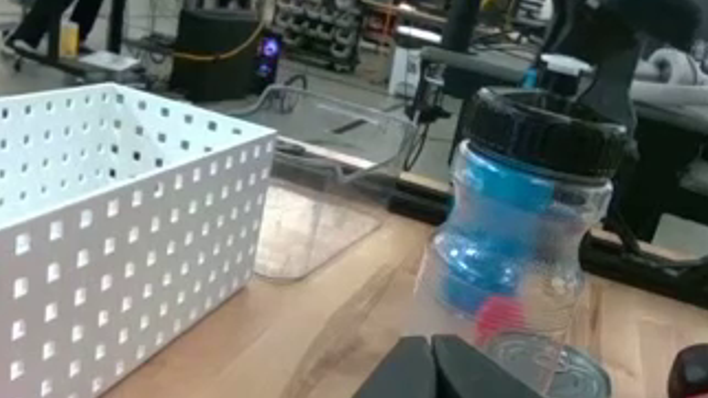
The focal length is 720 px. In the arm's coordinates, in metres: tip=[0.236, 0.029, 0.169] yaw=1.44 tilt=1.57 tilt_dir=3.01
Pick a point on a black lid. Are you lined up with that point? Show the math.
Black lid: at (528, 128)
Where the gripper would land, going straight down: below the image
Offset right in the image ~ 0.051 m
Offset up in the image ~ 0.180 m
Image right, in the arm's axes = (cos(yaw), sin(yaw)) = (cos(1.44), sin(1.44)) = (0.130, 0.991)
Image up, in the arm's axes = (-sin(yaw), cos(yaw)) = (-0.991, 0.130)
Move = offset right * image right + offset up * image up = 0.051 * (0.130, 0.991) + 0.180 * (-0.991, 0.130) = (-0.172, 0.074) m
Target = tip + move = (0.236, 0.029) + (-0.172, 0.074) = (0.064, 0.103) m
Length of the move = sqrt((-0.172)**2 + 0.074**2) = 0.187 m
Lined up (within 0.02 m)? 0.187 >= 0.02, so no
